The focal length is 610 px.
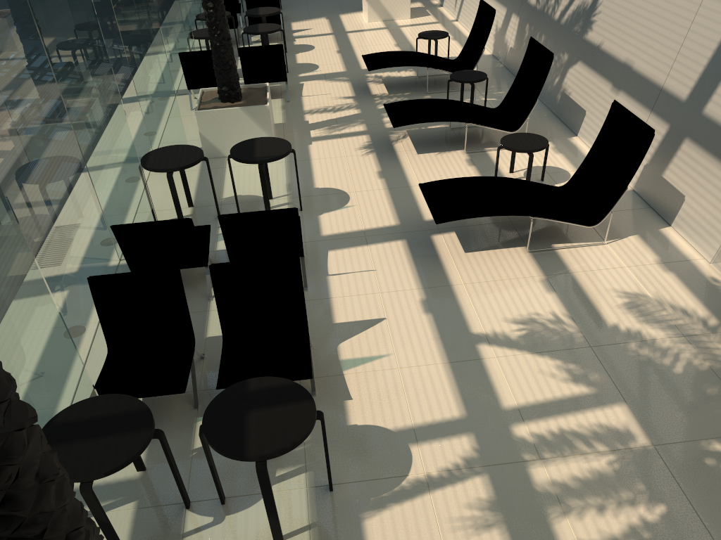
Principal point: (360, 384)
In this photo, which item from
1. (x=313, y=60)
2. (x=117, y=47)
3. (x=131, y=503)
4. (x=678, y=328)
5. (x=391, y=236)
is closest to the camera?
(x=131, y=503)

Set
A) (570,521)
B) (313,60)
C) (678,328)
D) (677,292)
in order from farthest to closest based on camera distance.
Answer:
(313,60) → (677,292) → (678,328) → (570,521)

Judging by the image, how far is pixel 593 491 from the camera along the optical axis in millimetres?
4081

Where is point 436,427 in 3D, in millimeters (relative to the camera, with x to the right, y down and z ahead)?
(569, 327, 4574)

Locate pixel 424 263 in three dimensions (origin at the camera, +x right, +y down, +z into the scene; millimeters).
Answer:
(661, -1241, 6298)

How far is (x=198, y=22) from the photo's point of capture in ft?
41.3

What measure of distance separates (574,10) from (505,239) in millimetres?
4722

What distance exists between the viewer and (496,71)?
11.0 m

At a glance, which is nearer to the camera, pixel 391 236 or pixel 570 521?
pixel 570 521

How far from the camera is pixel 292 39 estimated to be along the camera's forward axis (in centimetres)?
1340

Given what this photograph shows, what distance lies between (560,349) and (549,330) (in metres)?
0.26

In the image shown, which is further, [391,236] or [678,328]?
[391,236]

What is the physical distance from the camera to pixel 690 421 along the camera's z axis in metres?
4.50

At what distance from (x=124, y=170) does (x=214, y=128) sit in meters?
2.76

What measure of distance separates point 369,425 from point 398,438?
0.25 m

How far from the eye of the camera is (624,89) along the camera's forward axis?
757 cm

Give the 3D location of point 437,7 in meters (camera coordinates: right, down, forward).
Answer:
(1.89, -9.24, 15.04)

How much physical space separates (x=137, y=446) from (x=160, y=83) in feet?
21.2

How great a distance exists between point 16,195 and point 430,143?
19.1ft

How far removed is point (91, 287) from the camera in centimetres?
476

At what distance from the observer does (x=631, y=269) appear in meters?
6.03

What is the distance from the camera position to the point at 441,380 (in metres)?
4.96
